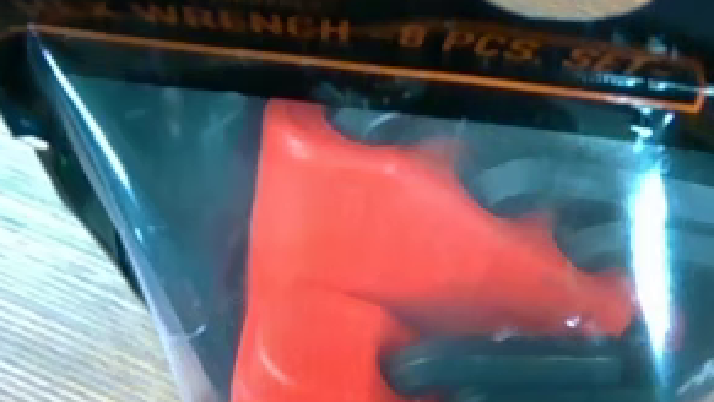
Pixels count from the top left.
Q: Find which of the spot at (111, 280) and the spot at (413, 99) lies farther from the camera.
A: The spot at (111, 280)
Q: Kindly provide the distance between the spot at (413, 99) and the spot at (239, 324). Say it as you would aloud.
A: Two centimetres
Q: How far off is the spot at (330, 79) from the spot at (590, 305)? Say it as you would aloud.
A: Three centimetres
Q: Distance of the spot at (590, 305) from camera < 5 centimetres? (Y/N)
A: N
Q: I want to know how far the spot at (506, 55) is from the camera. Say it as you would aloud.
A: Six centimetres
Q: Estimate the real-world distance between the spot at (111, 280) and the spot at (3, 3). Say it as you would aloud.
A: Thirteen centimetres
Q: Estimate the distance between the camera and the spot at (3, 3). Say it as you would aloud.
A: Seven centimetres
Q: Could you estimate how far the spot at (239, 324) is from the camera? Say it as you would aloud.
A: Seven centimetres
